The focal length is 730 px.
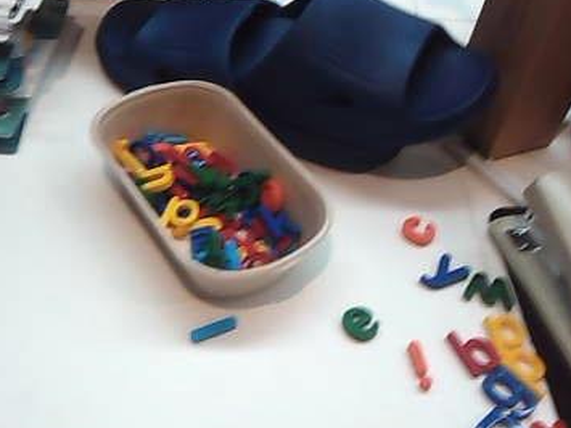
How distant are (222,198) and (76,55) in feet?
0.742

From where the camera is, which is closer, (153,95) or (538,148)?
(153,95)

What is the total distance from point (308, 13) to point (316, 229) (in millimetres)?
155

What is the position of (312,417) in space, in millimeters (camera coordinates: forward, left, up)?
(430, -16, -120)

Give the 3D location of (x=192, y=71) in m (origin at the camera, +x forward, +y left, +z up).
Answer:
(0.569, 0.073, 0.111)

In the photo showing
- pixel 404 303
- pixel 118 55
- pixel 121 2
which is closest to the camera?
pixel 404 303

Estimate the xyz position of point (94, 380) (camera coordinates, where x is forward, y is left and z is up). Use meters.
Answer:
(0.429, 0.115, -0.100)

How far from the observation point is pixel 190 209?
1.688 feet

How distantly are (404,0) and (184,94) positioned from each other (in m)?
0.313

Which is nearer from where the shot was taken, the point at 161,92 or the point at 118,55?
the point at 161,92

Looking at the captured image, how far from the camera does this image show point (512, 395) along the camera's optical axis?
45.5cm

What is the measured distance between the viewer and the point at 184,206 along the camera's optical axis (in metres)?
0.515

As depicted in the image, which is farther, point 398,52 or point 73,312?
point 398,52

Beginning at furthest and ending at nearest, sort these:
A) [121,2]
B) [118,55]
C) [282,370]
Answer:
1. [121,2]
2. [118,55]
3. [282,370]

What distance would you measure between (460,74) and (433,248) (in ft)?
0.428

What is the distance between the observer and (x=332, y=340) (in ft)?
1.540

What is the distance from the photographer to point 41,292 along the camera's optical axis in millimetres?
468

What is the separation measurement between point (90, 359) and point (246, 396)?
9.8 centimetres

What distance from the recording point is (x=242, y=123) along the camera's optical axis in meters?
0.542

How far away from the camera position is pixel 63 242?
498 millimetres

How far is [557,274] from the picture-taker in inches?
20.02

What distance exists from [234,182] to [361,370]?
165 mm

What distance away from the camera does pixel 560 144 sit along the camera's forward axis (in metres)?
0.636
